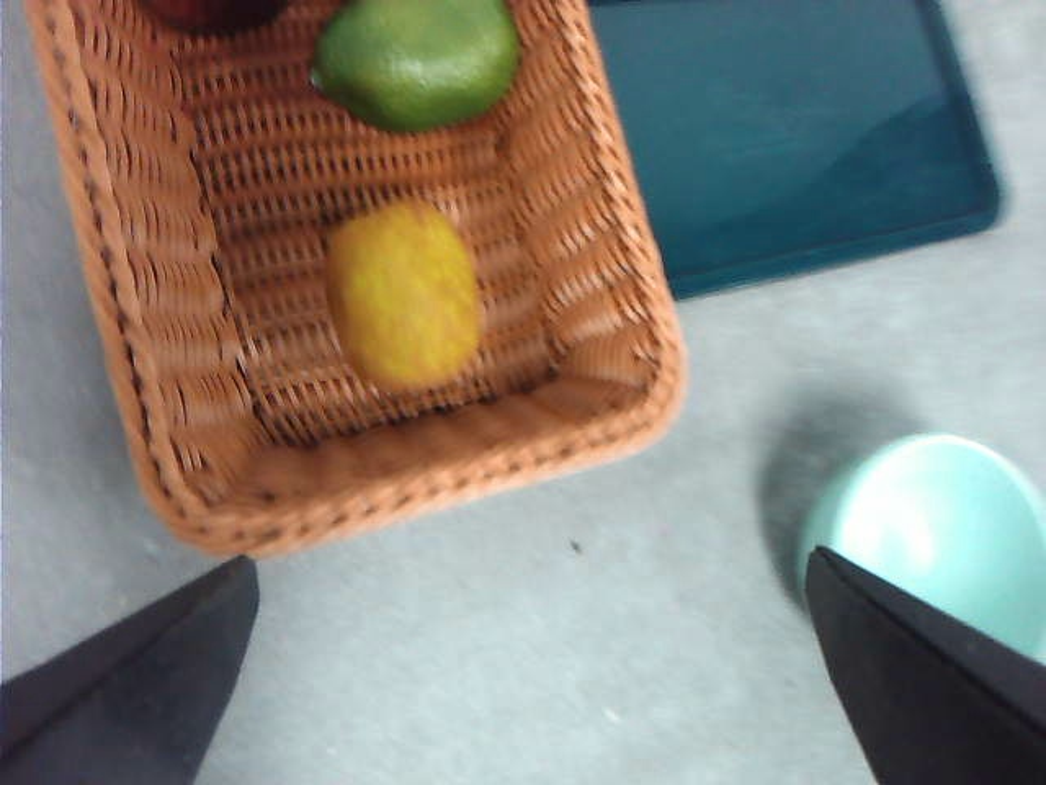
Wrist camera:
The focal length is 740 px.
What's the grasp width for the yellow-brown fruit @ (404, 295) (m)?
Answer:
0.054 meters.
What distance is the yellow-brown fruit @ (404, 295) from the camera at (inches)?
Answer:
10.5 inches.
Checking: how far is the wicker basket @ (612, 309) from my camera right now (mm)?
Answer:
297 millimeters.
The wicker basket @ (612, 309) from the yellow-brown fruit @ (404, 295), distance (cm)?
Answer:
8.3 centimeters.
